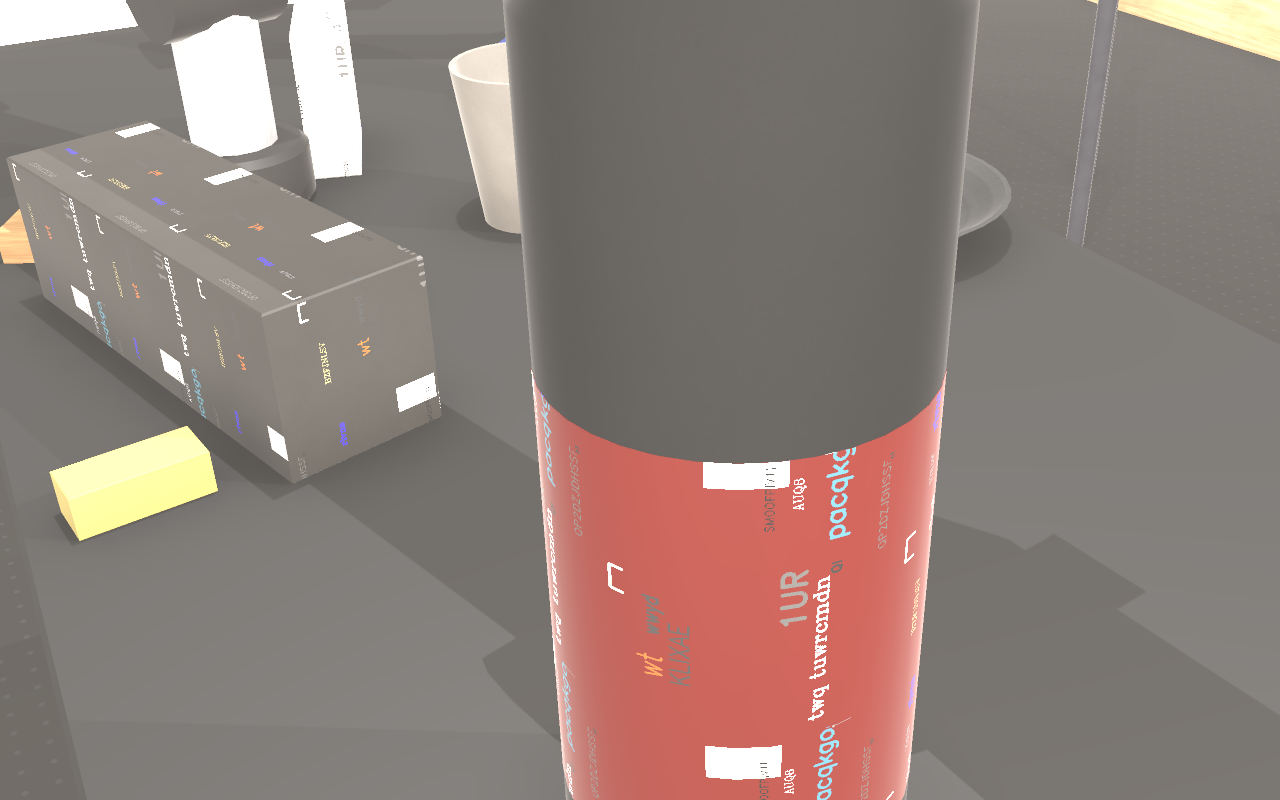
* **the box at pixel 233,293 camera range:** 521 mm
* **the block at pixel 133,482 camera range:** 517 mm
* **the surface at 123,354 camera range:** 635 mm
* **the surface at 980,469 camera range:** 536 mm
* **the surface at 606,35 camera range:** 229 mm
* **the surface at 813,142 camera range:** 231 mm
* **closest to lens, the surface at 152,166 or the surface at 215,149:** the surface at 152,166
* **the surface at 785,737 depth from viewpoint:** 298 mm
